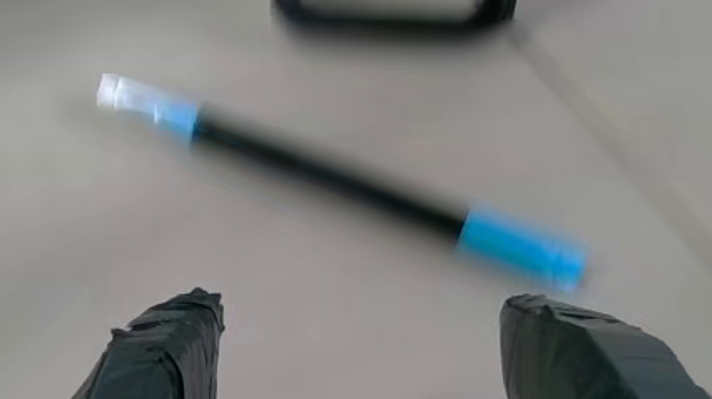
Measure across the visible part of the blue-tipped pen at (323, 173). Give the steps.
Real size ≈ 15.2 cm
Edge pixels: (99, 89), (584, 272)
Apparent size = √((584 - 99)² + (272 - 89)²) = 518 px
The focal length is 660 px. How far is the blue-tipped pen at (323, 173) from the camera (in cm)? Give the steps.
Distance from the camera = focal length · real size / apparent size = 660 · 15.2 / 518 = 19.4 cm
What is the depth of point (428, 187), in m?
0.189
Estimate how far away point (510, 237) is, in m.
0.177
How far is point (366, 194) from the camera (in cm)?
18.7
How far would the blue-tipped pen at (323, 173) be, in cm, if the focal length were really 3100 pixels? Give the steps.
Distance from the camera = focal length · real size / apparent size = 3100 · 15.2 / 518 = 91.0 cm
